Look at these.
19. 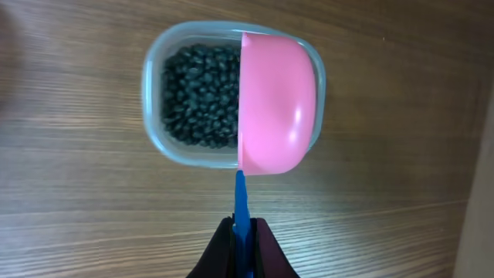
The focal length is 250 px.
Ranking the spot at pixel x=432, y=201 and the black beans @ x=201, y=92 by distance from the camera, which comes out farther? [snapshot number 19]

The spot at pixel x=432, y=201, it's more distant.

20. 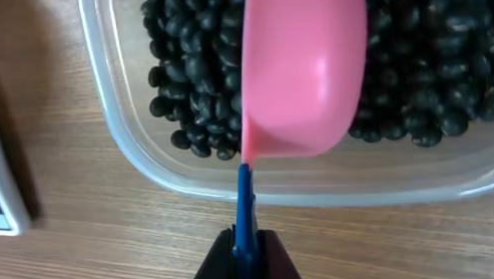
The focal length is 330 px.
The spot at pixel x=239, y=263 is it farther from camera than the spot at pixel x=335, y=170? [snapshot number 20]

no

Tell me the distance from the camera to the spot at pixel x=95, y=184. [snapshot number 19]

Around 25.4 centimeters.

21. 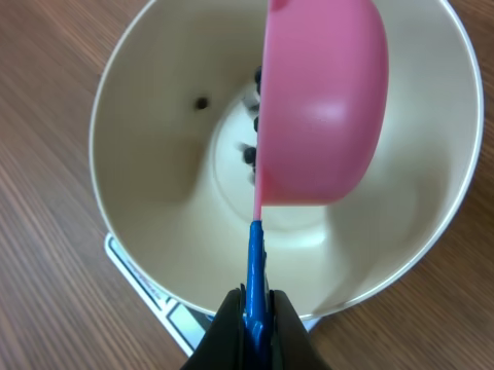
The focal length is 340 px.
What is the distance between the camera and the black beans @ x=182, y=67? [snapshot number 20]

It's about 12.9 centimeters away.

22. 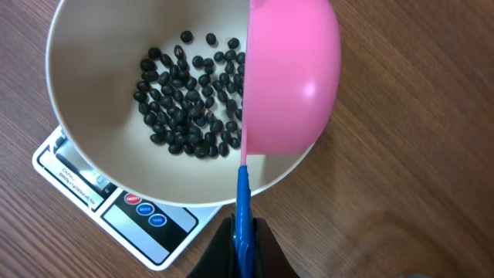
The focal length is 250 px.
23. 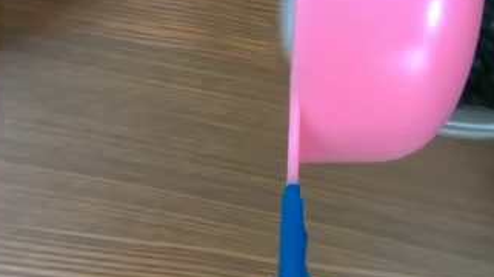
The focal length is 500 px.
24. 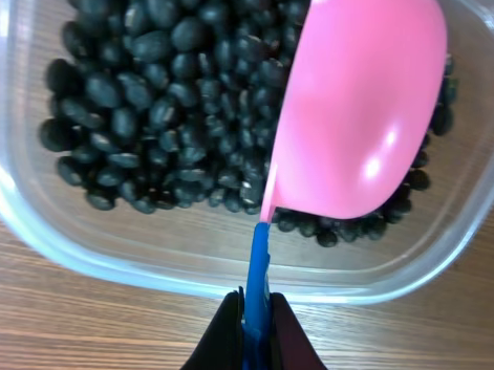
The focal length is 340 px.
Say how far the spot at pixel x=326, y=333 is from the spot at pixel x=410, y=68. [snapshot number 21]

16.3 centimeters

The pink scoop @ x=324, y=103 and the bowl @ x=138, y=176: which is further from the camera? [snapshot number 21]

The bowl, it's more distant.

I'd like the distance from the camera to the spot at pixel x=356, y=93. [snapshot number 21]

Depth: 8.9 centimeters.

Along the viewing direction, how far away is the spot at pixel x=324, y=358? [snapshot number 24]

Roughly 25.2 centimeters.

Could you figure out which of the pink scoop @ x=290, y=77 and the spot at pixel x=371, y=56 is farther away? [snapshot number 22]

The spot at pixel x=371, y=56 sits farther back.

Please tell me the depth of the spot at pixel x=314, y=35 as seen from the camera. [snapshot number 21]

About 8.9 centimeters from the camera.

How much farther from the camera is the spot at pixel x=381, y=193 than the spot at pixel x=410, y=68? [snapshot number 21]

Estimated 2.3 centimeters.

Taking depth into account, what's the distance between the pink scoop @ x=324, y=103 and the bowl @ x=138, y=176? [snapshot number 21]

Roughly 12.1 centimeters in a straight line.

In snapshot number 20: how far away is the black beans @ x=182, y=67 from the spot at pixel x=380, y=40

My estimate is 7.6 centimeters.

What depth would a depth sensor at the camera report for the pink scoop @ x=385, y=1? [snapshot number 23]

Close to 9.0 centimeters.

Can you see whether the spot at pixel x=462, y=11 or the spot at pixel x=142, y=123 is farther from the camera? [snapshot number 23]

The spot at pixel x=142, y=123 is further away.

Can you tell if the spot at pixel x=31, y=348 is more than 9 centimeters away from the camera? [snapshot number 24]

yes

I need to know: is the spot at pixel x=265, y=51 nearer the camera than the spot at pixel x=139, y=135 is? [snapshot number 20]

yes

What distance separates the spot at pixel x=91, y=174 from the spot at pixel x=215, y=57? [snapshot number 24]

They're about 5.1 centimeters apart.

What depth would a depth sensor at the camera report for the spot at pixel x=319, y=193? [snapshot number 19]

The spot at pixel x=319, y=193 sits about 35.1 centimeters away.

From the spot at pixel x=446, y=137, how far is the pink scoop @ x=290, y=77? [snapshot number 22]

It comes to 27.9 centimeters.

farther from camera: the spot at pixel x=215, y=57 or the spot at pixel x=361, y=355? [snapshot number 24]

The spot at pixel x=361, y=355, by depth.

